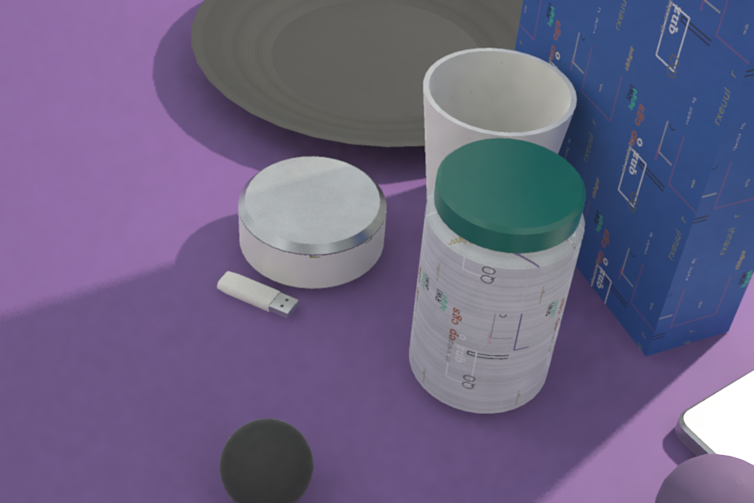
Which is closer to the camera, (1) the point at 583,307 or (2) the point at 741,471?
(2) the point at 741,471

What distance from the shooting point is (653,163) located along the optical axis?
0.519 m

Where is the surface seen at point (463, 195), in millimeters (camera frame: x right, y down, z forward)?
(38, -25, 459)

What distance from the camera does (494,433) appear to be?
0.523 m

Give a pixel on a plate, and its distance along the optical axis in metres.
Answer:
(342, 59), 0.757 metres

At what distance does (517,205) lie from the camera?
1.497 ft

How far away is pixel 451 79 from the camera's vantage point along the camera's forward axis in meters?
0.586

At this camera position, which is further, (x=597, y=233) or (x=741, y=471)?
(x=597, y=233)

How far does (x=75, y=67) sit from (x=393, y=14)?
24.3cm

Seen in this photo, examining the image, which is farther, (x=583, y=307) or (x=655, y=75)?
(x=583, y=307)

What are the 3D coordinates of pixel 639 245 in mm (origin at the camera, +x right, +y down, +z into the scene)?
(138, -3, 547)

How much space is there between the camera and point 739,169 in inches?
19.11

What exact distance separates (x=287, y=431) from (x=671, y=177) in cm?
22.2

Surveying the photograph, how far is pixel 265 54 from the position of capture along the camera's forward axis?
29.67 inches

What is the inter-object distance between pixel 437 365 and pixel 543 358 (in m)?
0.052

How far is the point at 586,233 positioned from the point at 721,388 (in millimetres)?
115

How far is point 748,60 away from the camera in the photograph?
1.437 ft

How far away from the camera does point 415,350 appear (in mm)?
531

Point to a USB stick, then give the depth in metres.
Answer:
(258, 294), 0.574 metres
